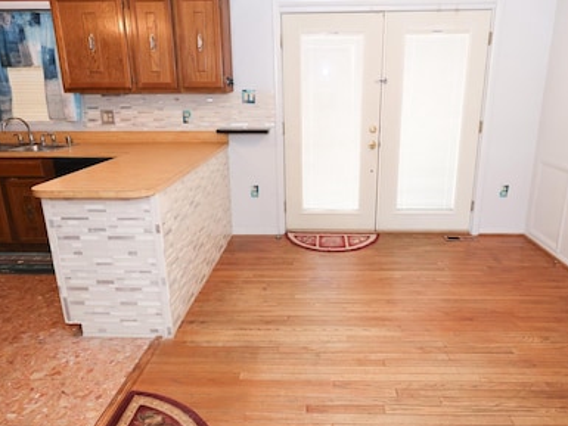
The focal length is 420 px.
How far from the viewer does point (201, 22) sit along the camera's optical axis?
11.5 ft

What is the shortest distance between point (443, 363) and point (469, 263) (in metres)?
1.51

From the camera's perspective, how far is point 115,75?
12.0ft

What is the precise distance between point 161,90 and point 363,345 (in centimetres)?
272

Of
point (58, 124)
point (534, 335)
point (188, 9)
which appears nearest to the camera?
point (534, 335)

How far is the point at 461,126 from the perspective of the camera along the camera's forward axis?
3929 mm

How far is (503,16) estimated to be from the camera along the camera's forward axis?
12.0 feet

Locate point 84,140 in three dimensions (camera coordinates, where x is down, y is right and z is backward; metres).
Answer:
(-0.69, -1.90, -4.12)

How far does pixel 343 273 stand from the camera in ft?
11.1

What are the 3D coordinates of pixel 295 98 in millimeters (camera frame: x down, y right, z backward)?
(-1093, 122, -3973)

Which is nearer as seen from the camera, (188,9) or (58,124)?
(188,9)

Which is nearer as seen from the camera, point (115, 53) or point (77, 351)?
point (77, 351)

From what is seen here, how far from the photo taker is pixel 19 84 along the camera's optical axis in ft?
13.3

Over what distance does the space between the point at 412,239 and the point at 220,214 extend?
1.89 m

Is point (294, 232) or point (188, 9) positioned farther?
point (294, 232)

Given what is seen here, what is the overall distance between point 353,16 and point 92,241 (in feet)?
9.60

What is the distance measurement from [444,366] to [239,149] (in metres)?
2.75

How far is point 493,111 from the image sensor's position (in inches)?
152

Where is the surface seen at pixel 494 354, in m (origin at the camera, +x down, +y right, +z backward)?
(0.81, 1.21, -2.30)

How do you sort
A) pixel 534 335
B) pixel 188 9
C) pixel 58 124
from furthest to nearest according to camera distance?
pixel 58 124
pixel 188 9
pixel 534 335

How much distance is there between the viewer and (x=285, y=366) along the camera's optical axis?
89.8 inches

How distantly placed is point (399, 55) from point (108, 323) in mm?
3256

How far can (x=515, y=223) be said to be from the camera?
4101 millimetres
